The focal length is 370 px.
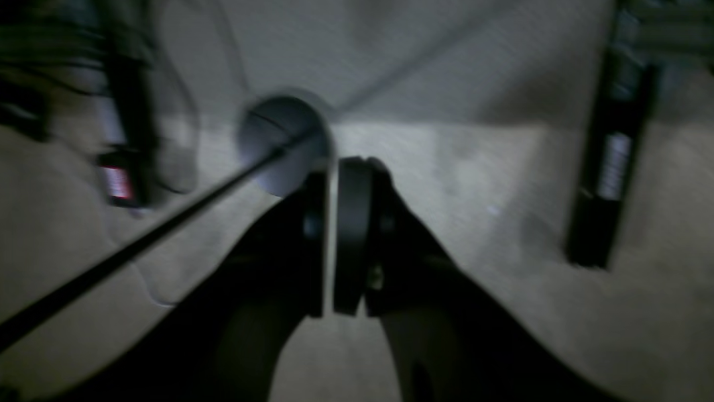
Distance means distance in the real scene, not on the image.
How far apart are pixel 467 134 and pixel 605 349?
25.8cm

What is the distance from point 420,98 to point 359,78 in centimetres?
5.5

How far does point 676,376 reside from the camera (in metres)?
0.351

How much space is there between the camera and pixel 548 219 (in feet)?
1.072

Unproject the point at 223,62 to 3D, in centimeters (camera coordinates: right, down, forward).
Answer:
(-12.3, -12.8, 33.7)

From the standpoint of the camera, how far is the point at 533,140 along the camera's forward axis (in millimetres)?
305

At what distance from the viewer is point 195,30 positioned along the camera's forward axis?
1.083 feet

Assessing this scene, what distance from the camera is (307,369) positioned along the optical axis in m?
0.398

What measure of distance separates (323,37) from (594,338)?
381mm

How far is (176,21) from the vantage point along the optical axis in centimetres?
32.9

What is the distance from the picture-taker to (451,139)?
319mm

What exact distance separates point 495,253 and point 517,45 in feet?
0.590

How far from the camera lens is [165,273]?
0.397 m

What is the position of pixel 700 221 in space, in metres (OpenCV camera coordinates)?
(0.280, 0.017, 0.299)

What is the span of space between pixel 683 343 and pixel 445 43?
35.3cm

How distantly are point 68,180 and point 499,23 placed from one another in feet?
1.456

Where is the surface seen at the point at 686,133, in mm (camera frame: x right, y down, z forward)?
(249, -51, 279)

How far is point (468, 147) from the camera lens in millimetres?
318
